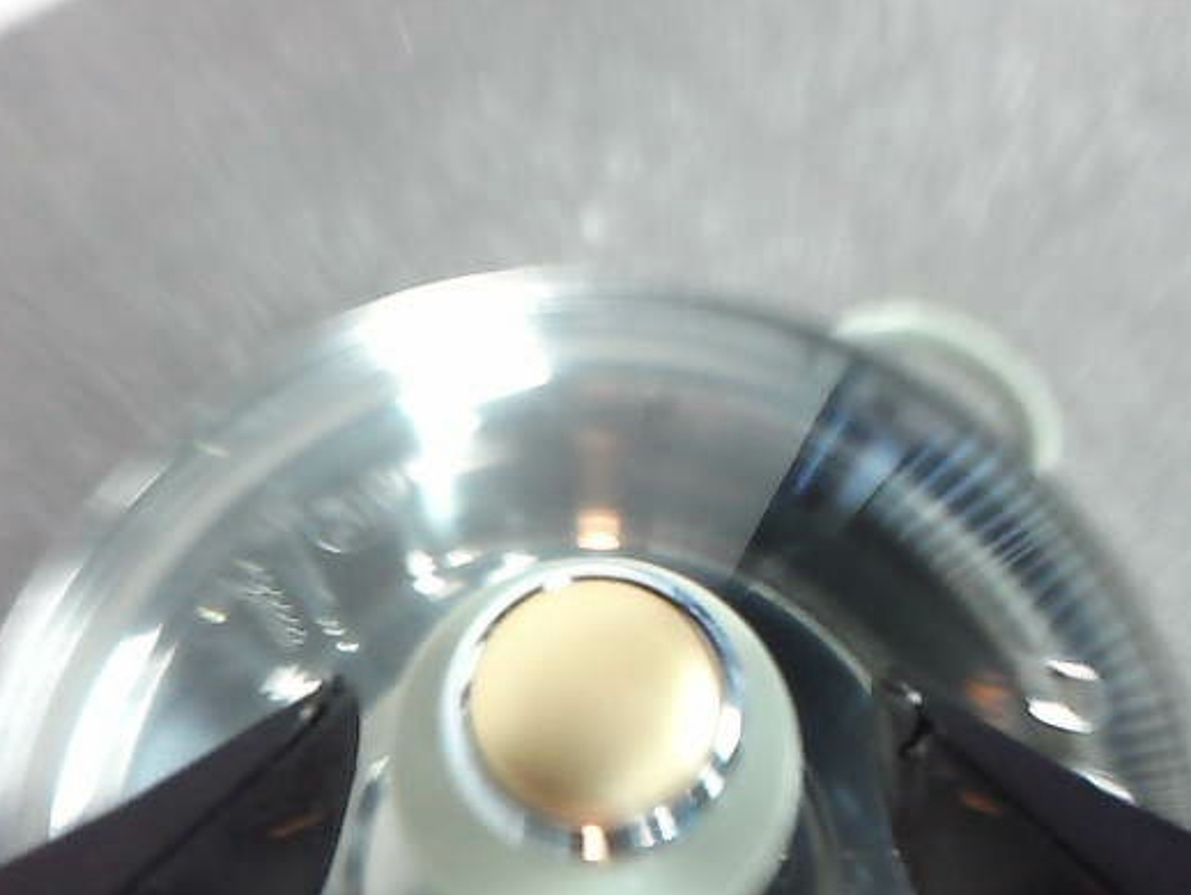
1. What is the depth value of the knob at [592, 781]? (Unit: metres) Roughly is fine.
About 0.15 metres.
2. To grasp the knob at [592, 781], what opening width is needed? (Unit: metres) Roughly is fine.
About 0.04 metres.
